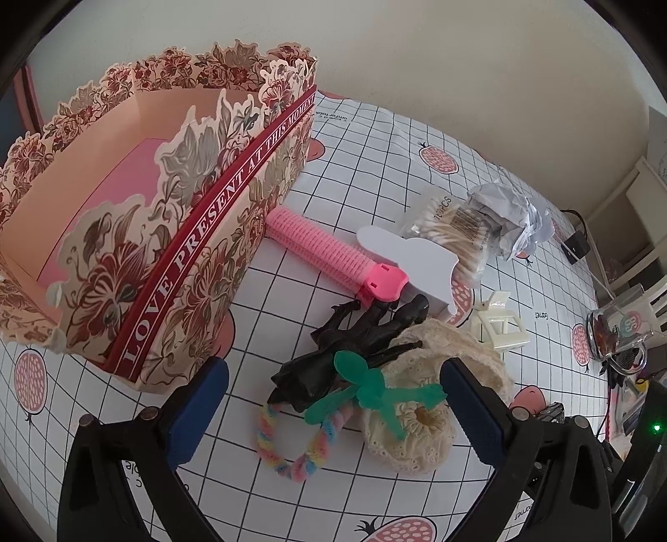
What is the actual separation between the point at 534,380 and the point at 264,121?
0.300 metres

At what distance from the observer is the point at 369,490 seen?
0.123 meters

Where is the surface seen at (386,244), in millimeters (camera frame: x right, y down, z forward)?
(40, -31, 183)

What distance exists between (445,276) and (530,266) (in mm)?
180

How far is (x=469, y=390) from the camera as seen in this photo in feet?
0.259

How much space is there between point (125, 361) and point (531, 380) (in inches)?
11.53

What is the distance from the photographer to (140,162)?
201mm

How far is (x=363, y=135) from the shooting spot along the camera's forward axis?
0.289 metres

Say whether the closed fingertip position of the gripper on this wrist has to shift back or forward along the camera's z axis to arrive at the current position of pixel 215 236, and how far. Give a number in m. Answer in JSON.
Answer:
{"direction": "back", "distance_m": 0.029}

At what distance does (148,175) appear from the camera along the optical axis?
194 mm

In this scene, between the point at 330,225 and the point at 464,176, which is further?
the point at 464,176

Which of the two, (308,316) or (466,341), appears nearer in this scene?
(466,341)

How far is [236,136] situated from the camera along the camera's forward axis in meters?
0.092

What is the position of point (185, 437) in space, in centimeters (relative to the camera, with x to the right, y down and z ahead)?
(-4.8, 5.0, 6.3)

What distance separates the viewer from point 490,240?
0.653ft

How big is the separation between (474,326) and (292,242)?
162mm

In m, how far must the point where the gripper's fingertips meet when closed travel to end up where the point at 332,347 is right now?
0.004

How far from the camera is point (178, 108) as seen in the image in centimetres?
18.5

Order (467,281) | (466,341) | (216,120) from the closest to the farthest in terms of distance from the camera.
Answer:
(216,120)
(466,341)
(467,281)

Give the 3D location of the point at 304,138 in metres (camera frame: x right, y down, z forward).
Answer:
(-0.023, -0.122, 0.185)

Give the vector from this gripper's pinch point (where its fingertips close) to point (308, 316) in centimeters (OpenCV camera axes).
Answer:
(-1.6, -1.5, 3.9)

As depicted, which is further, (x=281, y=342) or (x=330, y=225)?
(x=330, y=225)

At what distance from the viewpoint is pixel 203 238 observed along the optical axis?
9.5 centimetres

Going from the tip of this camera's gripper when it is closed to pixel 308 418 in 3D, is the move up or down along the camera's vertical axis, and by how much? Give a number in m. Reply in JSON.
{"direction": "down", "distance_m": 0.030}

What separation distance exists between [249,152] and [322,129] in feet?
0.710

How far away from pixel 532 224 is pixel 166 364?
27.8 centimetres

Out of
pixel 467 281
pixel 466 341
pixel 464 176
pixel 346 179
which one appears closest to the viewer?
pixel 466 341
